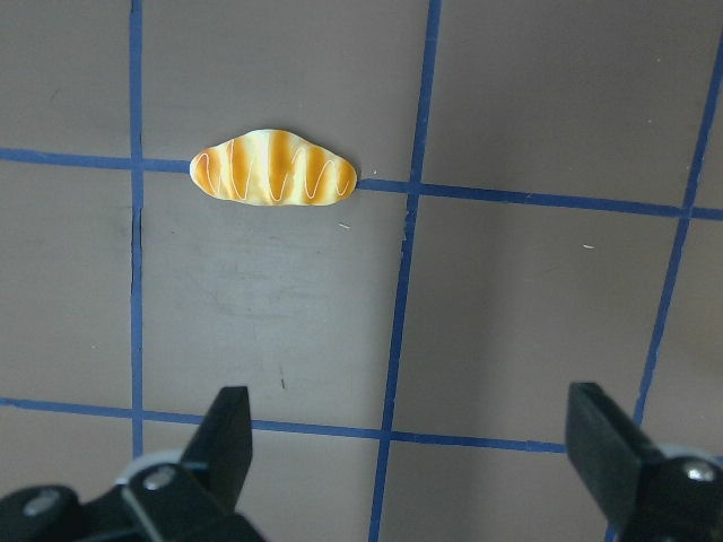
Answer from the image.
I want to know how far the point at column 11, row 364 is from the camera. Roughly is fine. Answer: about 50cm
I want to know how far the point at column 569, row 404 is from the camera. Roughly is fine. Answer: about 14cm
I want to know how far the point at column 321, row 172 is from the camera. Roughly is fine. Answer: about 43cm
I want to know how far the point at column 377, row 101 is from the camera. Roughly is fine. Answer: about 44cm
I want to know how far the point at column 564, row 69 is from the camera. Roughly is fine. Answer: about 44cm
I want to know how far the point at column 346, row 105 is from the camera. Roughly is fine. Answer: about 44cm
